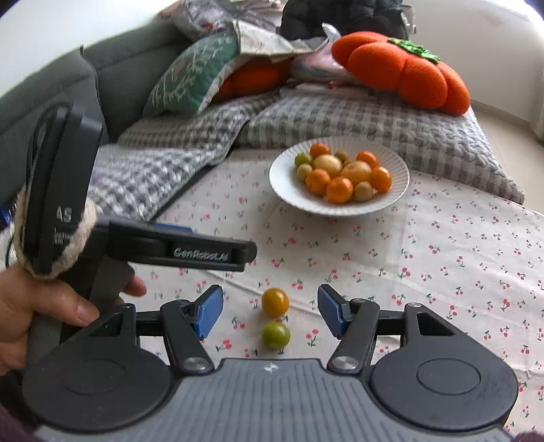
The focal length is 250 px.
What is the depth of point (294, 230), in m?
0.347
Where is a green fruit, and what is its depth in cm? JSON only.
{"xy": [275, 335], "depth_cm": 22.6}
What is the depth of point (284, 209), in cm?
38.0
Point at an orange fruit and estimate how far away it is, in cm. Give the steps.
Position in the image: (274, 302)
Edge pixels: (261, 304), (289, 301)
Apparent size = √((289 - 261)² + (304 - 301)²) = 28 px
Actual size ≈ 2.9 cm
Distance from the camera = focal length × actual size / apparent size = 250 × 2.9 / 28 = 25.9 cm
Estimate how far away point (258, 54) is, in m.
0.552
